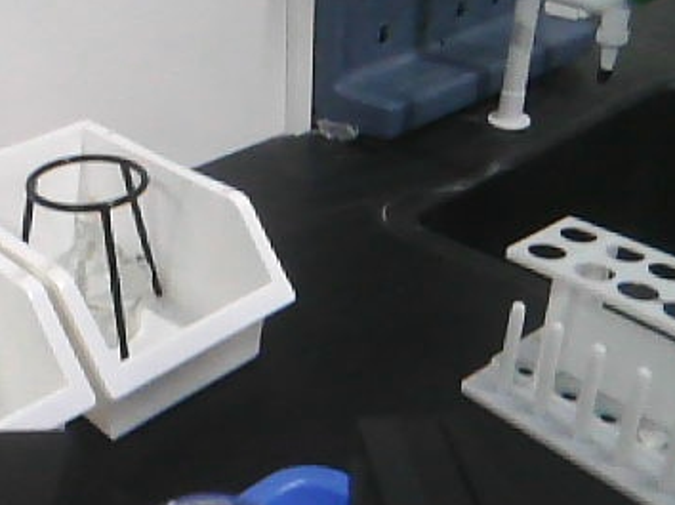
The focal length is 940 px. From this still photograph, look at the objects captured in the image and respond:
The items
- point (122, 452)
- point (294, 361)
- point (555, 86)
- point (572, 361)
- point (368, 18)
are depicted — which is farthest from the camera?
point (555, 86)

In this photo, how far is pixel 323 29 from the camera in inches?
37.51

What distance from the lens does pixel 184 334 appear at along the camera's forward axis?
567 millimetres

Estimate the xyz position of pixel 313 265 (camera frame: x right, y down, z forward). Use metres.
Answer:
(-0.019, 0.010, 0.767)

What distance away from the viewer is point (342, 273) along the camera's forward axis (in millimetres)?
757

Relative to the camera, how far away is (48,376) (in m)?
0.519

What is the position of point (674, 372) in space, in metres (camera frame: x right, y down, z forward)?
(0.188, 0.068, 0.561)

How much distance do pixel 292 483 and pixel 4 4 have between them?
438 millimetres

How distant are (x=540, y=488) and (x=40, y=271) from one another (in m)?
0.318

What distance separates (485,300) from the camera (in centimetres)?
73.5

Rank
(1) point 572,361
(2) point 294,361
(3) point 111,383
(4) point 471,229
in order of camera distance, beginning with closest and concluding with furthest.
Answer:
(3) point 111,383, (1) point 572,361, (2) point 294,361, (4) point 471,229

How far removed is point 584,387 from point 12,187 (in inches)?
16.34

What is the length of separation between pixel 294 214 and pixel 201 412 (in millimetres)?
278

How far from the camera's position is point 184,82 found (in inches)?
34.25

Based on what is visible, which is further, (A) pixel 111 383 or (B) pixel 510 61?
(B) pixel 510 61

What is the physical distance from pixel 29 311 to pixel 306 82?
52.8 centimetres

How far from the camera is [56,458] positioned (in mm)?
106

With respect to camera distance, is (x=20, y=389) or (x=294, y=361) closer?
(x=20, y=389)

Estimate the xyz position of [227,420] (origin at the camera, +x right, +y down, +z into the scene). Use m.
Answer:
(-0.070, 0.108, 0.599)

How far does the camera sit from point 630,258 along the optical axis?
24.47 inches

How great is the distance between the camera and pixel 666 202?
1.196m

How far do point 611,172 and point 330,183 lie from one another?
0.383m

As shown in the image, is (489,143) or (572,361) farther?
(489,143)
